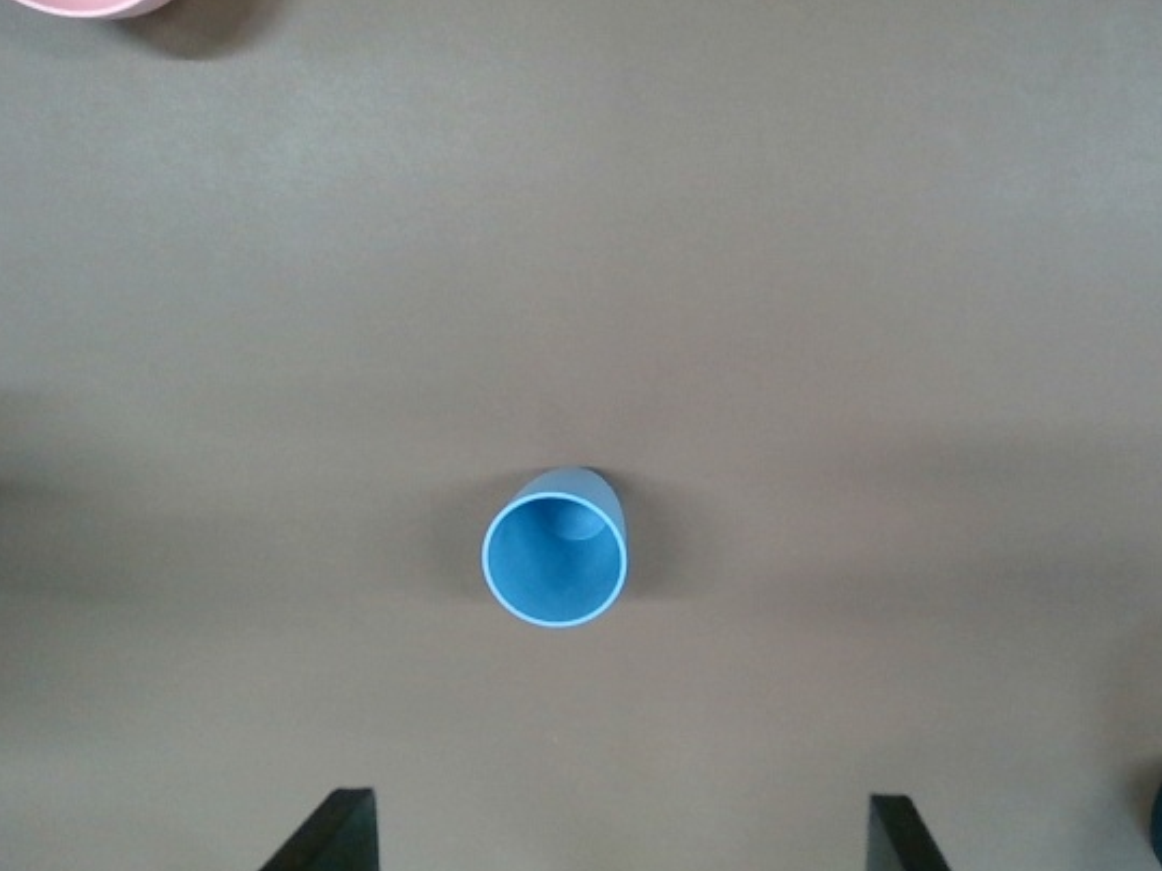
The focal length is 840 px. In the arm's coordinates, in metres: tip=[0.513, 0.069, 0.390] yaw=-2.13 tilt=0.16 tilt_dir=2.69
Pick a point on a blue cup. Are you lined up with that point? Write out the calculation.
Blue cup: at (558, 540)
Spot straight below the gripper: (651, 439)
Error right in the image ≈ -0.063 m
Error up in the image ≈ -0.064 m
Image right, in the arm's axes = (cos(yaw), sin(yaw)) = (cos(-2.13), sin(-2.13)) = (-0.531, -0.848)
Image up, in the arm's axes = (-sin(yaw), cos(yaw)) = (0.848, -0.531)
Move = error right * image right + error up * image up = -0.063 * (-0.531, -0.848) + (-0.064) * (0.848, -0.531) = (-0.021, 0.087) m
New position = tip + move = (0.513, 0.069) + (-0.021, 0.087) = (0.492, 0.156) m
Length of the move = sqrt((-0.021)^2 + 0.087^2) = 0.089 m
Lined up (within 0.02 m)? 0.089 >= 0.02, so no
